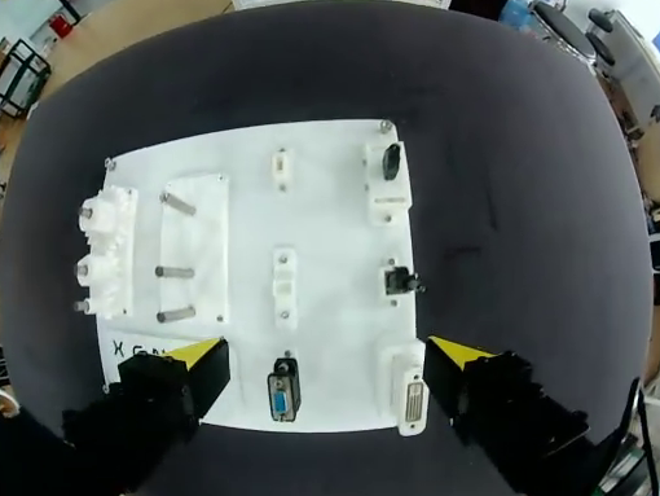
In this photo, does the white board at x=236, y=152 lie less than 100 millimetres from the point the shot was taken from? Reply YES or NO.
NO
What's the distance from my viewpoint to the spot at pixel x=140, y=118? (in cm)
The spot at pixel x=140, y=118 sits about 22.8 centimetres away.
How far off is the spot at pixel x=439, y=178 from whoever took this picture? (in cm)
Depth: 21.4 centimetres.
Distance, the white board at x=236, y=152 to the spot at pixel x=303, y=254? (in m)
Close to 0.105 metres.
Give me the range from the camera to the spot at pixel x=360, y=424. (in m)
Roughly 0.183 metres from the viewpoint.
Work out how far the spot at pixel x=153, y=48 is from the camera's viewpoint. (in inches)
Around 9.7 inches.
